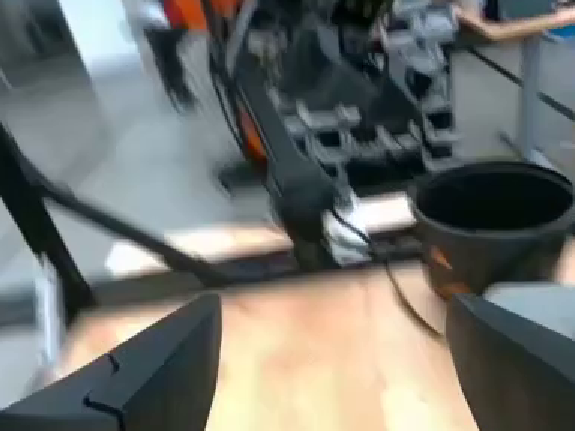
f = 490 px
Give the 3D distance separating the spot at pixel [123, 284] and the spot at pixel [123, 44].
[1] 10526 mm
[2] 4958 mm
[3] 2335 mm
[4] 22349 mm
[2] 4958 mm
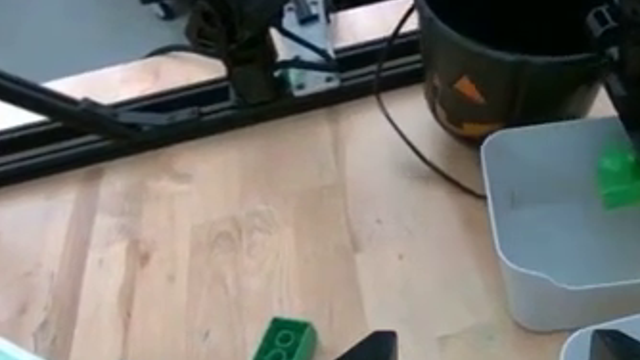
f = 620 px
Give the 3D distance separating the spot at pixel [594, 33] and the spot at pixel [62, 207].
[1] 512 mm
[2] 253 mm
[1] 512 mm
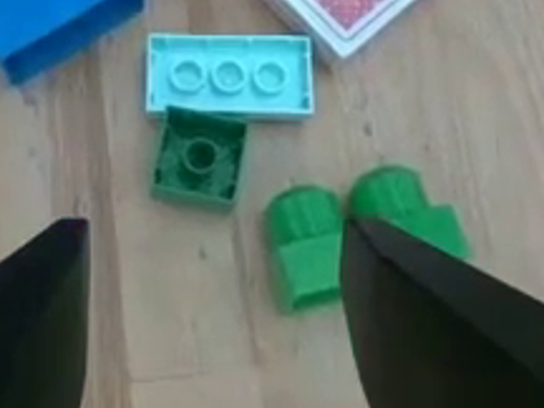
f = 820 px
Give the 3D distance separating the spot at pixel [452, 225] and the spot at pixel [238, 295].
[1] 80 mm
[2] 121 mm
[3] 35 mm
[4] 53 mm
[1] 80 mm
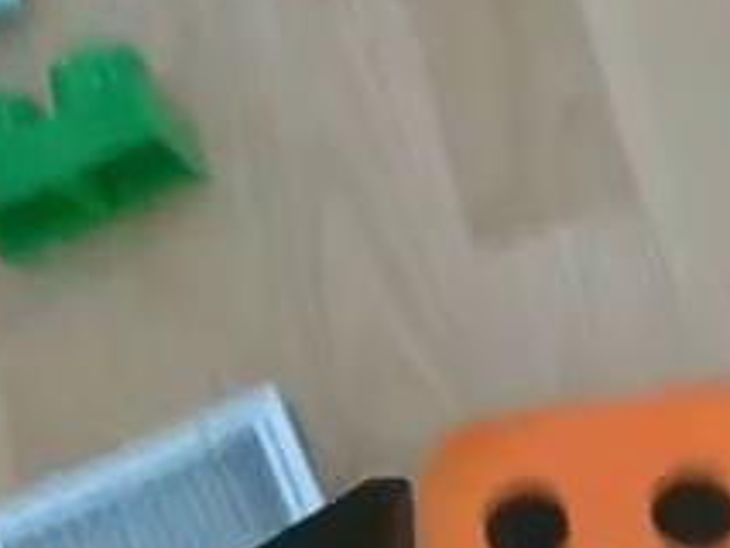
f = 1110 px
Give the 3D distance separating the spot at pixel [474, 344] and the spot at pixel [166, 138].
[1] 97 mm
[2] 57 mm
[1] 97 mm
